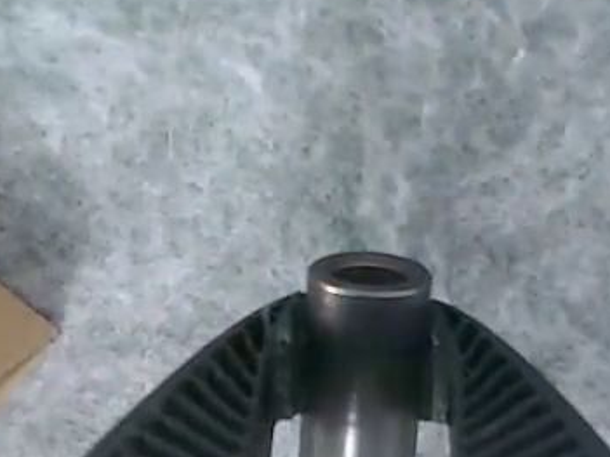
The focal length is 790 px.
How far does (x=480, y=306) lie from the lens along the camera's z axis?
0.14 meters

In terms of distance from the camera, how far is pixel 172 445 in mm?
98

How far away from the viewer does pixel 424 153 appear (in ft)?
0.44

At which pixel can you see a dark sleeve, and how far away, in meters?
[365, 379], 0.116 meters

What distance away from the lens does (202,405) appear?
0.346 feet

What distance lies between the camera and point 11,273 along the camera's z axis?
0.16 meters

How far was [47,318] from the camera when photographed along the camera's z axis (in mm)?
158

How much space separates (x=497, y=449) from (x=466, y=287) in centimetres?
4.6

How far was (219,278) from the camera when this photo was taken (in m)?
0.15

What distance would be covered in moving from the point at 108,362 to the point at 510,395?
0.275 ft

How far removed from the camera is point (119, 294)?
6.03 inches

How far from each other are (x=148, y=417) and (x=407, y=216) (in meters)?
0.06

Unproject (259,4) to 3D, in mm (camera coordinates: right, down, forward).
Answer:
(-8, -38, 133)

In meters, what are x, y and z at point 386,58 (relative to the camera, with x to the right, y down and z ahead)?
(0.014, -0.029, 0.130)

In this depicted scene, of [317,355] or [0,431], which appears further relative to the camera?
[0,431]

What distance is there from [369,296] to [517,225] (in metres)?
0.04
